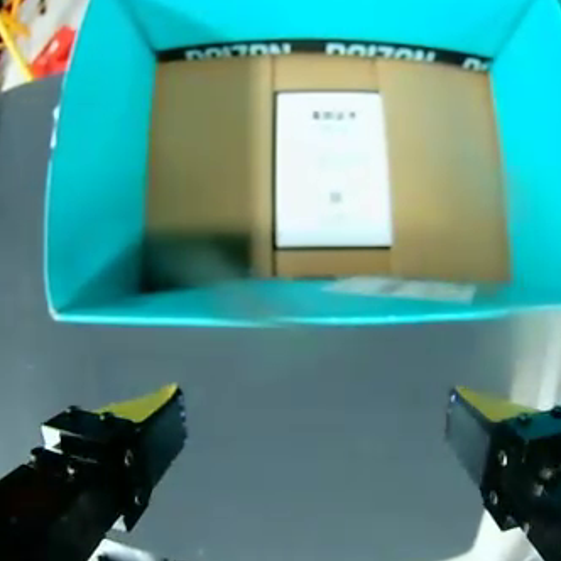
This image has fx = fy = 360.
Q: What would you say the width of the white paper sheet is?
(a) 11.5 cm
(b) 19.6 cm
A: a
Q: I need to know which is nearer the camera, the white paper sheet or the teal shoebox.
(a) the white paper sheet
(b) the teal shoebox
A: b
